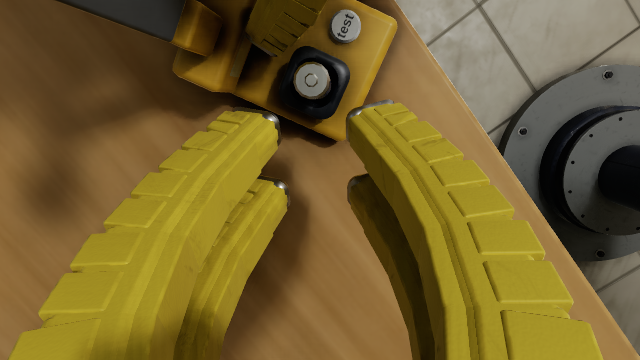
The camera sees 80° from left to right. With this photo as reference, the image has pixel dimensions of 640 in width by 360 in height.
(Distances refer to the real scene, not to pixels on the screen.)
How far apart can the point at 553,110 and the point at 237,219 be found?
3.594 feet

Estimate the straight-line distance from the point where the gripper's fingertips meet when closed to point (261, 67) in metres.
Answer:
0.080

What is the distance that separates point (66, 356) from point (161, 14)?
0.106 m

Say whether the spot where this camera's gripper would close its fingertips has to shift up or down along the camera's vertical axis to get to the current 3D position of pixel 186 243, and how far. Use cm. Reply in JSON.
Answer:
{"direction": "down", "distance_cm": 2.1}

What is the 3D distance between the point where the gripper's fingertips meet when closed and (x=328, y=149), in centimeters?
8.2

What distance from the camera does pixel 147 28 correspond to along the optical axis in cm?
12.4

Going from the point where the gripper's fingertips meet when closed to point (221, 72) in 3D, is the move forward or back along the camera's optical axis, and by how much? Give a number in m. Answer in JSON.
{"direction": "forward", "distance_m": 0.026}

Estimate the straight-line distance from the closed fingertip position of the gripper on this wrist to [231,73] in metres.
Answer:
0.068

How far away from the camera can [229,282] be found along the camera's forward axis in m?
0.115

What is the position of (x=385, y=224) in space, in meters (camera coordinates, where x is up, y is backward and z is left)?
(-0.015, -0.129, -0.022)

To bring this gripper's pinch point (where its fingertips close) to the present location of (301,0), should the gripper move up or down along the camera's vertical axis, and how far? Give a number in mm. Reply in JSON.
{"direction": "up", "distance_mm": 54}

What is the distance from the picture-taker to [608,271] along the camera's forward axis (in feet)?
3.715

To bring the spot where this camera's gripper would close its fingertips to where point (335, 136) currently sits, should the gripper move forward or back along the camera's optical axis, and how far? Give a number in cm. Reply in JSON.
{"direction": "forward", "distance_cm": 6.0}

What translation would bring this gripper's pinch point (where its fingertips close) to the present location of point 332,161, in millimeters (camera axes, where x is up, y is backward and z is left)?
(4, -82, -9)

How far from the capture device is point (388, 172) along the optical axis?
4.19 inches

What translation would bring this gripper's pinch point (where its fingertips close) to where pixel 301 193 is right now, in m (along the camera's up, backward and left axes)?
(-0.015, -0.087, 0.010)

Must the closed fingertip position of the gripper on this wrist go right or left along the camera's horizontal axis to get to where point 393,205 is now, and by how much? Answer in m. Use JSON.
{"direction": "right", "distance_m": 0.022}

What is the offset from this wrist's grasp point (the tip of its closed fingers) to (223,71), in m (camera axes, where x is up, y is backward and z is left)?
(0.043, -0.027, 0.042)

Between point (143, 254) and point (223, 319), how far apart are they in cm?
4.0

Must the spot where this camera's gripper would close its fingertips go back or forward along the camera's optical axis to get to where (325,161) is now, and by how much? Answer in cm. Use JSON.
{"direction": "forward", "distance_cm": 8.3}
